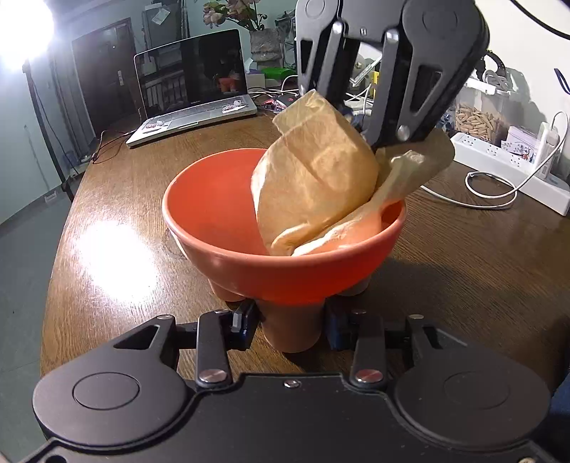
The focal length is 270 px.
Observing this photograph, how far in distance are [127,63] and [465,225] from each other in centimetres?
428.6

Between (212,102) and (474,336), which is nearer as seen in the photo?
(474,336)

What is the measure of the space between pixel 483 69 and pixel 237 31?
61.9 cm

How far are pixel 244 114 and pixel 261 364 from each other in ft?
1.648

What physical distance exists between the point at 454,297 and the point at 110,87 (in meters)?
4.409

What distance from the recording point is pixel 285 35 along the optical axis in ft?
2.392

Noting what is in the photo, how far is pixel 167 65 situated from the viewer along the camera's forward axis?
57.0 centimetres

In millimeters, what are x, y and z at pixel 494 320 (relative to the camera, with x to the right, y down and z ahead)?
(146, 62, 143)

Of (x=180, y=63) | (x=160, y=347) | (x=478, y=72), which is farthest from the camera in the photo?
(x=180, y=63)

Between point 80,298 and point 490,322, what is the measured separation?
34.5cm

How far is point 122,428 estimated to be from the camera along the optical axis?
37 mm

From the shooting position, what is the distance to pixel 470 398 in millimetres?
44

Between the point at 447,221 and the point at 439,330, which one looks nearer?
the point at 439,330

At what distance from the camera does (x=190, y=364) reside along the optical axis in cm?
14.1

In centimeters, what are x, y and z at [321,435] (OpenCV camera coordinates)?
(0.6, 4.1, 4.3)

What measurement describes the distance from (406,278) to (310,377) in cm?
14.5

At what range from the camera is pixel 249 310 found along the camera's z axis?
11.0 cm

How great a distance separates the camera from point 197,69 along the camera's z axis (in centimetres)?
60.5

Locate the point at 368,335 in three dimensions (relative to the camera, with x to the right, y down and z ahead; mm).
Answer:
(25, 33, 81)

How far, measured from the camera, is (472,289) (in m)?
0.166

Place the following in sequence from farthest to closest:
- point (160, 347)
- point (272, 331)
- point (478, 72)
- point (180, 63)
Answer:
1. point (180, 63)
2. point (478, 72)
3. point (272, 331)
4. point (160, 347)

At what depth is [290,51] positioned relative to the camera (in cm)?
78.9

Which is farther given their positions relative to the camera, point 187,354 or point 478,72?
point 478,72
